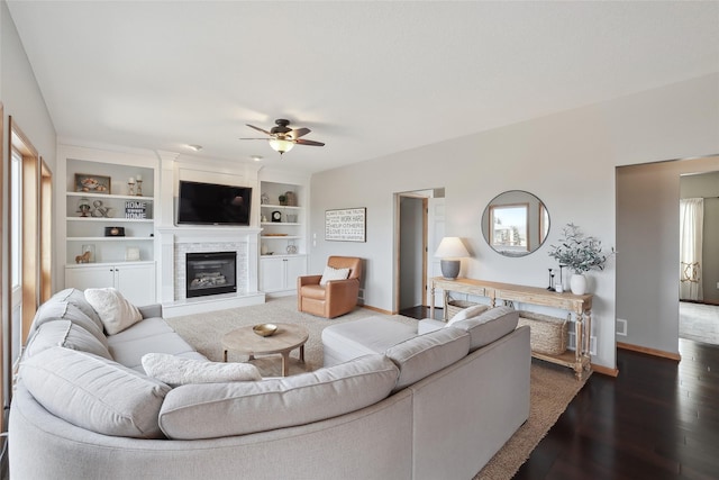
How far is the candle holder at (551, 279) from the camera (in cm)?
339.7
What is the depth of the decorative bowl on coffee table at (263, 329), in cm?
298.6
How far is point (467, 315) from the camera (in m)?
2.298
